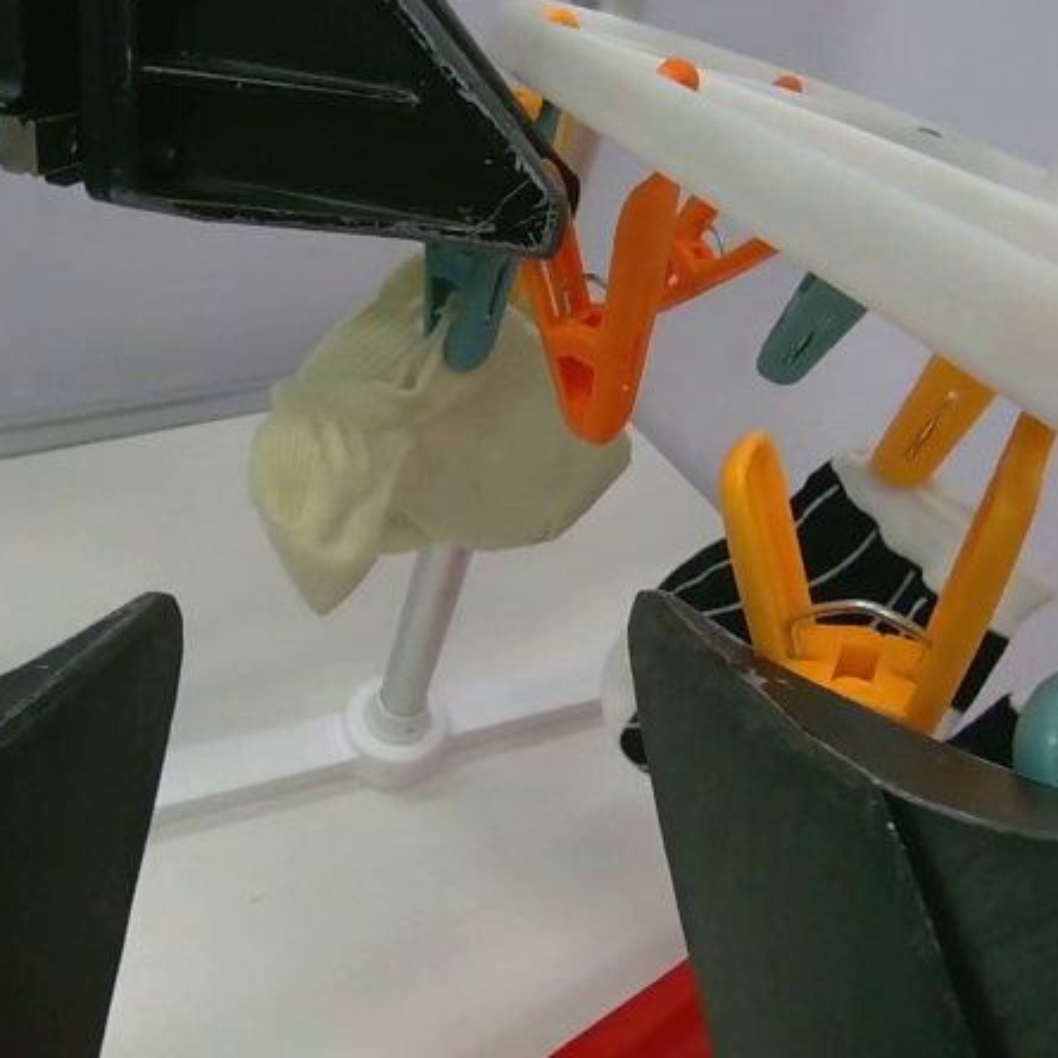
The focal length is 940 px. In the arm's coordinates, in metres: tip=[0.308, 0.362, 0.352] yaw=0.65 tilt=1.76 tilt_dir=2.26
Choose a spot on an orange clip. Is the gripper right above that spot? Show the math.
Orange clip: pixel (609, 355)
Spot straight below the gripper: below the picture
Gap right in the picture ≈ 0.038 m
Gap up in the picture ≈ 0.059 m
Picture right, in the arm's axes = (cos(yaw), sin(yaw)) = (cos(0.65), sin(0.65)) = (0.796, 0.605)
Picture up, in the arm's axes = (-sin(yaw), cos(yaw)) = (-0.605, 0.796)
Move = gap right · picture right + gap up · picture up = 0.038 · (0.796, 0.605) + 0.059 · (-0.605, 0.796) = (-0.005, 0.070) m
New position = tip + move = (0.308, 0.362) + (-0.005, 0.070) = (0.303, 0.432) m
Distance to move = √((-0.005)² + 0.070²) = 0.070 m
Lined up (within 0.02 m)? 0.070 ≥ 0.02, so no
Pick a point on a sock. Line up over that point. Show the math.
Sock: pixel (402, 464)
Spot straight below the gripper: below the picture
Gap right in the picture ≈ 0.006 m
Gap up in the picture ≈ 0.085 m
Picture right, in the arm's axes = (cos(yaw), sin(yaw)) = (cos(0.65), sin(0.65)) = (0.796, 0.605)
Picture up, in the arm's axes = (-sin(yaw), cos(yaw)) = (-0.605, 0.796)
Move = gap right · picture right + gap up · picture up = 0.006 · (0.796, 0.605) + 0.085 · (-0.605, 0.796) = (-0.047, 0.071) m
New position = tip + move = (0.308, 0.362) + (-0.047, 0.071) = (0.261, 0.433) m
Distance to move = √((-0.047)² + 0.071²) = 0.085 m
Lined up before moving (within 0.02 m)? 0.085 ≥ 0.02, so no
